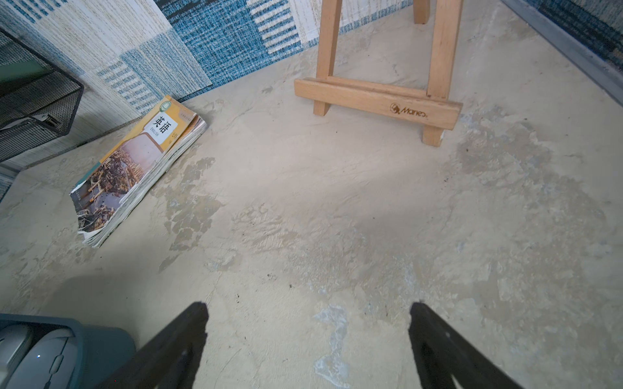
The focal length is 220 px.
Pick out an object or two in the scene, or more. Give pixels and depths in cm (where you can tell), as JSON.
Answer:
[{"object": "box", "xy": [101, 340], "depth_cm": 22.8}, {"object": "grey mouse", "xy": [43, 353]}]

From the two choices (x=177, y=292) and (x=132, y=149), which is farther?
(x=132, y=149)

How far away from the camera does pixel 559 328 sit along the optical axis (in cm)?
16.2

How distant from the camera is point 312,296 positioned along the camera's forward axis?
0.736 ft

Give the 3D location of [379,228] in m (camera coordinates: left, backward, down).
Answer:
(-0.076, -0.233, 0.035)

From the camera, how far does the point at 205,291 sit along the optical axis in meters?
0.264

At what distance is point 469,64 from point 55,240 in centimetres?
73.6

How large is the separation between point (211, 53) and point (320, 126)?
0.297 metres

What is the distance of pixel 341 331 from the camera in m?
0.204

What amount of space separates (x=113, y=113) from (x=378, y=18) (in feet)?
2.032

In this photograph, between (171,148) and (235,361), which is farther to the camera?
(171,148)

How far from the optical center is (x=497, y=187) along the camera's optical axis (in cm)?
21.5

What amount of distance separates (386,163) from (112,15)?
51.4 centimetres

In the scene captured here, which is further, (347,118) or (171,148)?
(171,148)

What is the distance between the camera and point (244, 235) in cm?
28.1

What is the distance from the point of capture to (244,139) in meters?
0.363

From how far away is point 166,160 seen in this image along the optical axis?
372mm

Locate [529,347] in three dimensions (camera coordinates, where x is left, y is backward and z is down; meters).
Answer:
(-0.165, -0.163, 0.108)
